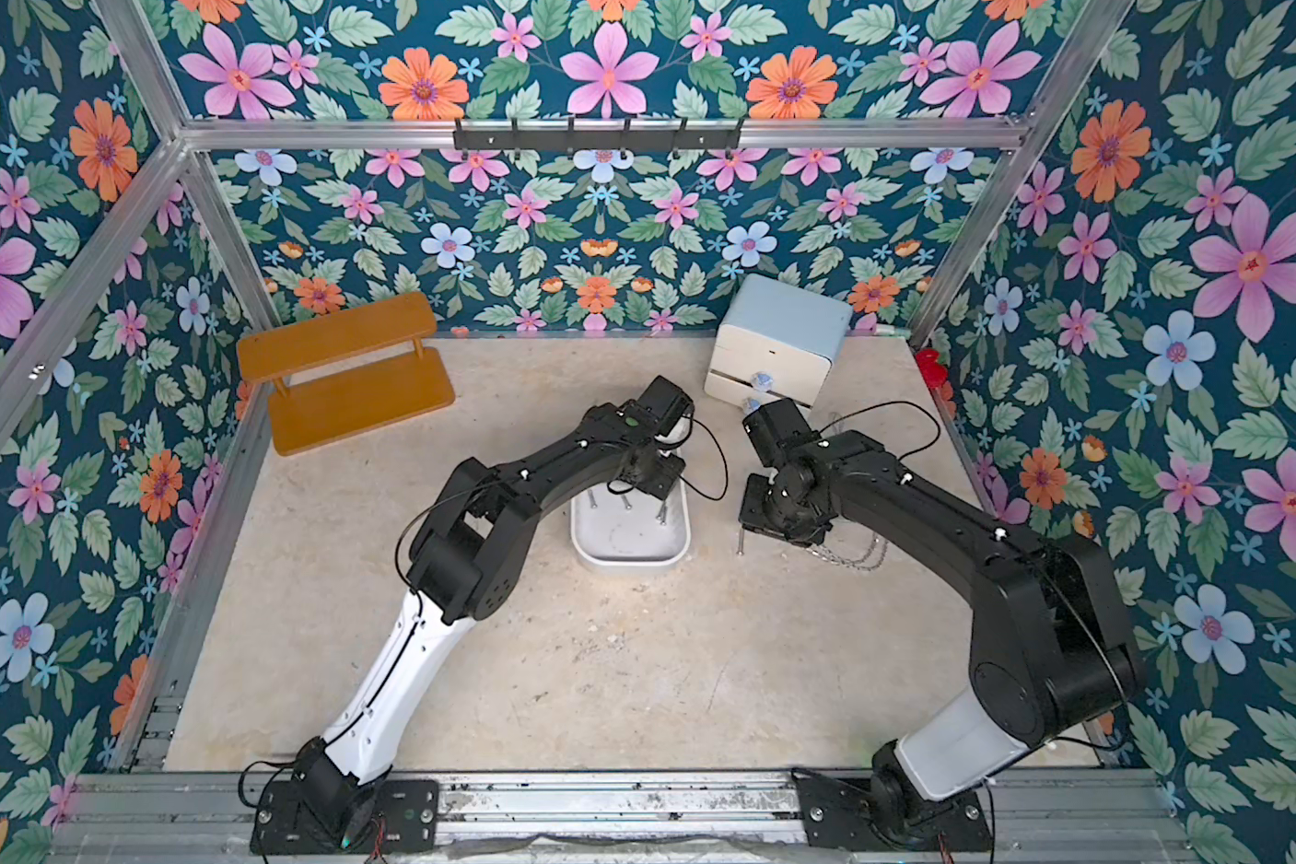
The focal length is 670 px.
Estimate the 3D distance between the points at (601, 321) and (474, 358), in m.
0.24
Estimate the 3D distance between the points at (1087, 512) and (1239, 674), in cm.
23.8
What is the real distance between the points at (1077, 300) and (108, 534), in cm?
128.6
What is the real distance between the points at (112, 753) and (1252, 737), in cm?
126.0
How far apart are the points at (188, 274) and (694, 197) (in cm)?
78.0
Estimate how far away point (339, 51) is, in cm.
87.6
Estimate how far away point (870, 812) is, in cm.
73.6
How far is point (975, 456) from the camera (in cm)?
110.3
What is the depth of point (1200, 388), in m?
0.73
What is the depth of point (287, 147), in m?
0.99
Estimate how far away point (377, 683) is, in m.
0.64
